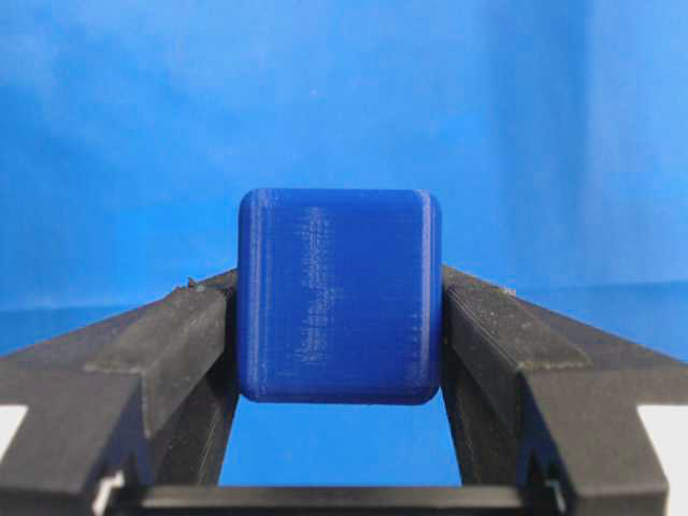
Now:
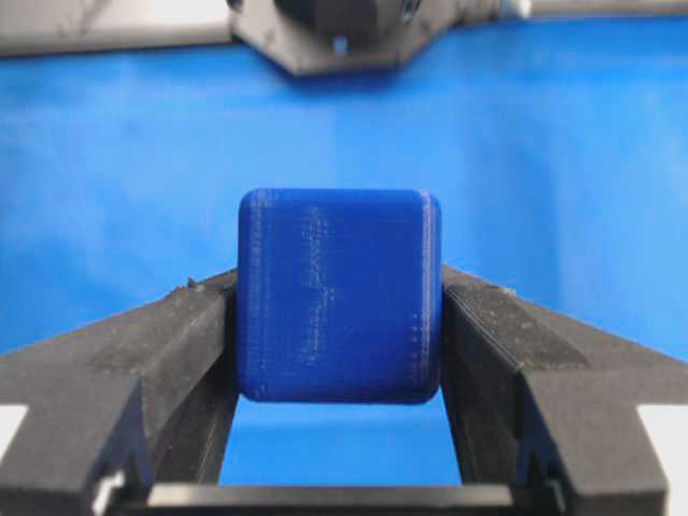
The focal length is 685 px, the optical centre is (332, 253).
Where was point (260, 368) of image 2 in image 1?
moved
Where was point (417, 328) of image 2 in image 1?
moved
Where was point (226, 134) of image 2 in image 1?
out of view
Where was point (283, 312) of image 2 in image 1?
moved
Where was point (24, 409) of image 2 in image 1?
on the gripper
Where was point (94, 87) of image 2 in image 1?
out of view
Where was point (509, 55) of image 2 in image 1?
out of view
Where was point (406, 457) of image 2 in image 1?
hidden
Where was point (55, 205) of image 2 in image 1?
[0, 45]
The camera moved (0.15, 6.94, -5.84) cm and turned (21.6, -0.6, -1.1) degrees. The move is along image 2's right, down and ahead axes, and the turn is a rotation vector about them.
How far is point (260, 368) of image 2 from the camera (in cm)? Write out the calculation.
Same point in image 1: it moved, so can't triangulate
Depth by eye: about 12.9 cm
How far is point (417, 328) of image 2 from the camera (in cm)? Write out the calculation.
Same point in image 1: it moved, so can't triangulate
Depth by eye: about 13.0 cm
